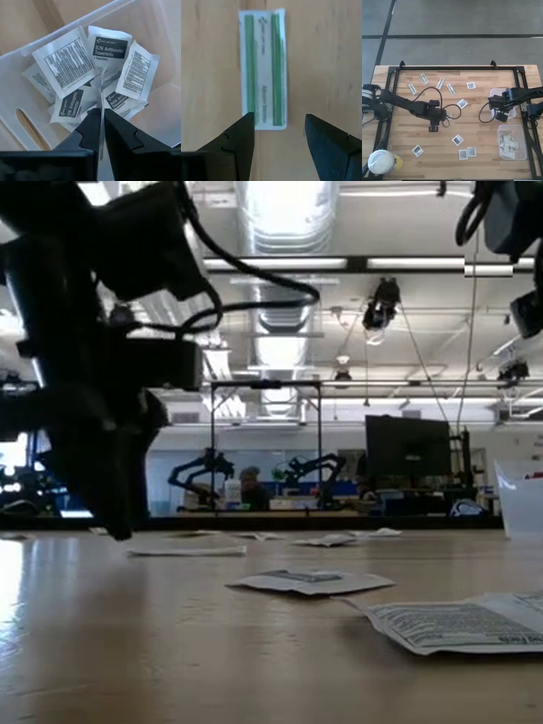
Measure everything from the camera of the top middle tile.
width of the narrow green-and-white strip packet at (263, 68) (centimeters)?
Close to 3.6 centimetres.
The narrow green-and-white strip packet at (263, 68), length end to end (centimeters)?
It measures roughly 9.2 centimetres.
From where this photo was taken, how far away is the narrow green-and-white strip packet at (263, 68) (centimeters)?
Looks like 12.6 centimetres.
